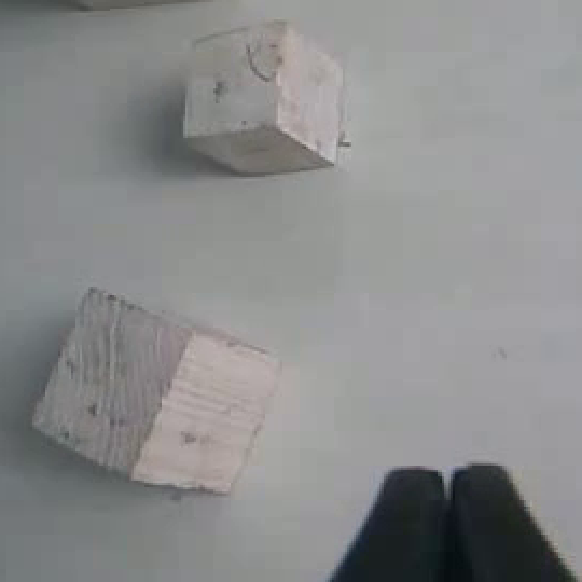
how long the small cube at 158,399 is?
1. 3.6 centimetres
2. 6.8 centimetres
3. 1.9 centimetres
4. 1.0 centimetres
2
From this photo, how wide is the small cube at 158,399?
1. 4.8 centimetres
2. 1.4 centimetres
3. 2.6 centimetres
1
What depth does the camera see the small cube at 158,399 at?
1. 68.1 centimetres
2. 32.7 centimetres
2
